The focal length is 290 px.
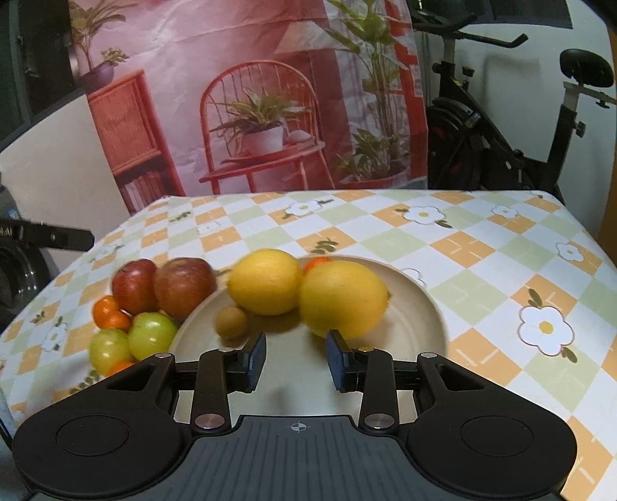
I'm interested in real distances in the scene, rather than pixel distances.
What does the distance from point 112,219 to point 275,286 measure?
1234mm

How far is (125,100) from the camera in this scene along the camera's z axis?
67.2 centimetres

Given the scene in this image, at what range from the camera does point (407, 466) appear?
0.041 meters

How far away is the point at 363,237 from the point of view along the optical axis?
1.094ft

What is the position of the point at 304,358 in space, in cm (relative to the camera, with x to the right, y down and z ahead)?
(0.7, 6.5, 20.2)

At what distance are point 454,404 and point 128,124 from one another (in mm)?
1005

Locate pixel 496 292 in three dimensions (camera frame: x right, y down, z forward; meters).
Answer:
(0.179, 0.021, 0.210)

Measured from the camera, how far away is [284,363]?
0.662 ft

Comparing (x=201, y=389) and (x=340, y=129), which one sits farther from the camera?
(x=340, y=129)

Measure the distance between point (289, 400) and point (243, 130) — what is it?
35.78 inches

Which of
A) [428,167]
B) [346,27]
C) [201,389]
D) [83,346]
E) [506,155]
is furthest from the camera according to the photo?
[428,167]

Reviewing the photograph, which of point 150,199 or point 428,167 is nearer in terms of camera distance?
point 150,199

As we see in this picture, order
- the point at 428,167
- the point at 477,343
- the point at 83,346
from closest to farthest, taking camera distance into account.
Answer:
the point at 477,343 < the point at 83,346 < the point at 428,167

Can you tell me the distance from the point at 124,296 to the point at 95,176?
1105 mm

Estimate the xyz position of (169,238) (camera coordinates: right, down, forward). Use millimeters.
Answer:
(-217, -53, 458)

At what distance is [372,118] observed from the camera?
99.5 cm

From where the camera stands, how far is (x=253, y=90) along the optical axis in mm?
812

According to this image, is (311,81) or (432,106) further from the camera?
(432,106)

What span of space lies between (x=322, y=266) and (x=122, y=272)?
216 mm

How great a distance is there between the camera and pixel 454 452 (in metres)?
0.041

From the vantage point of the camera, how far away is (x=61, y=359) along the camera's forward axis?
25.2cm

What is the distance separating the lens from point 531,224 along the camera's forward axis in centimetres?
27.8

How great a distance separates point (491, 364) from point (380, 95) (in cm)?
111.2
